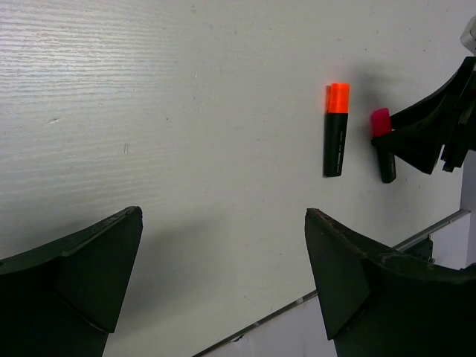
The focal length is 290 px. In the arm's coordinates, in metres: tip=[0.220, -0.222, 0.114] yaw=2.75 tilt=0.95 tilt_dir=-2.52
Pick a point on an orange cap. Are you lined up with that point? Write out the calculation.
Orange cap: pixel (339, 96)
Spot straight below the gripper: (150, 189)
Error right in the image ≈ 0.207 m
Error up in the image ≈ 0.088 m
Image right, in the arm's axes = (cos(yaw), sin(yaw)) = (cos(2.75), sin(2.75)) = (-0.924, 0.382)
Image up, in the arm's axes = (-sin(yaw), cos(yaw)) = (-0.382, -0.924)
Move = error right × image right + error up × image up = 0.207 × (-0.924, 0.382) + 0.088 × (-0.382, -0.924) = (-0.225, -0.002) m
New position = tip + move = (0.220, -0.222) + (-0.225, -0.002) = (-0.005, -0.224) m
Length of the move = √((-0.225)² + (-0.002)²) = 0.225 m
Lined up (within 0.02 m)? 0.225 ≥ 0.02, so no
